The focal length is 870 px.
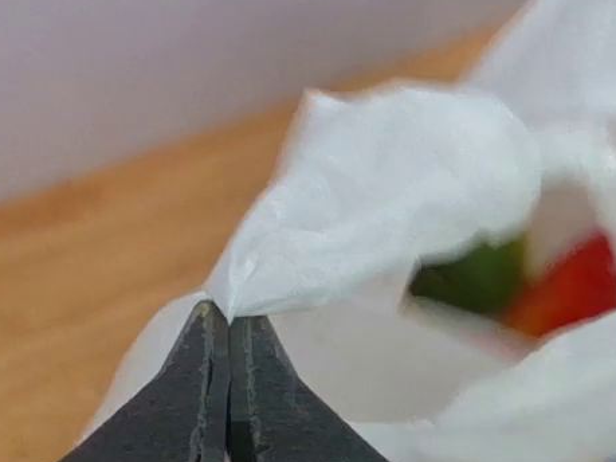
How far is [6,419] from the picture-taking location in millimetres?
513

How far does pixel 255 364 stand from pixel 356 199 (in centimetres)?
3.9

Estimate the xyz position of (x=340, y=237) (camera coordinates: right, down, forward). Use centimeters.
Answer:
(0.5, 0.1, 13.9)

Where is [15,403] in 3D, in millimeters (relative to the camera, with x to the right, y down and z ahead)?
(-178, 105, 516)

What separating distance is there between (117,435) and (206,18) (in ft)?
1.425

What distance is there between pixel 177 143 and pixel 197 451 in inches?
20.21

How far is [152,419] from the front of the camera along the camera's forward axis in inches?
3.67

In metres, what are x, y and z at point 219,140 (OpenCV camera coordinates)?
(-0.061, -0.061, 0.586)

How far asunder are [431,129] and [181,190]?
1.434 ft

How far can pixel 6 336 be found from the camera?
0.534 meters

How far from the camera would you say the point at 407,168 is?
0.474 ft

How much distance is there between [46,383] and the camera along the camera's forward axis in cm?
52.1

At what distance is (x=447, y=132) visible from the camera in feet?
0.482

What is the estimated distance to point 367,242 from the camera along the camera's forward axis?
14.0cm

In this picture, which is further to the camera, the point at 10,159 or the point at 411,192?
the point at 10,159

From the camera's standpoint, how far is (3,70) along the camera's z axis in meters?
0.470

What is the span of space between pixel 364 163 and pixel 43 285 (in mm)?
443

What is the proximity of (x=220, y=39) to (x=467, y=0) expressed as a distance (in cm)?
17.1

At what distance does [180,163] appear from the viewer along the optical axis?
1.904 feet
